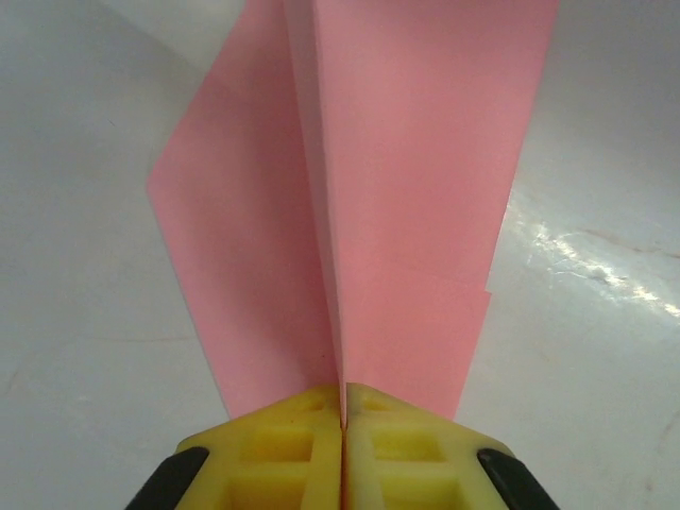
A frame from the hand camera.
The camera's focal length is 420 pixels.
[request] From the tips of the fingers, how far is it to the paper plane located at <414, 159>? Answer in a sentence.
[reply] It measures 68 mm.
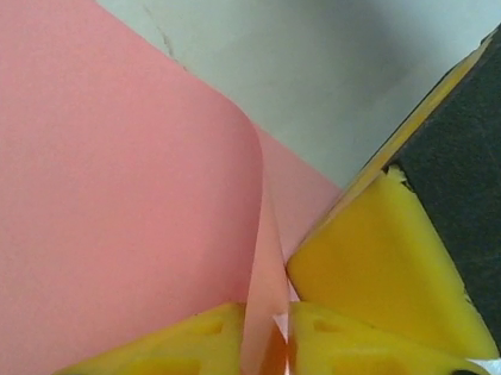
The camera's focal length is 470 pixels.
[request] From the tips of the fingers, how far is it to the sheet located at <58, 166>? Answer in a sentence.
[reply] It measures 56 mm.
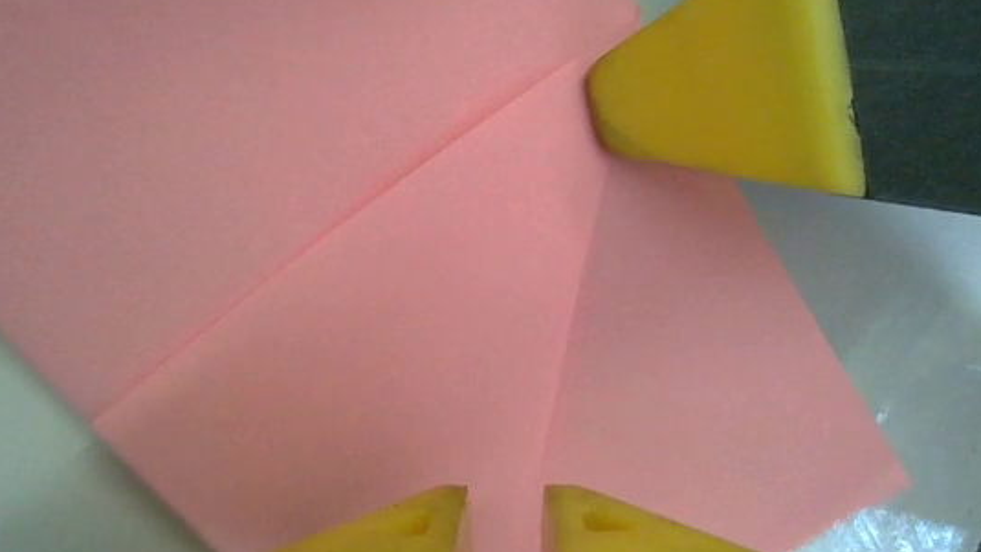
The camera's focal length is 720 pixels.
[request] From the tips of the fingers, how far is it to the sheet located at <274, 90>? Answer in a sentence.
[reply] It measures 66 mm.
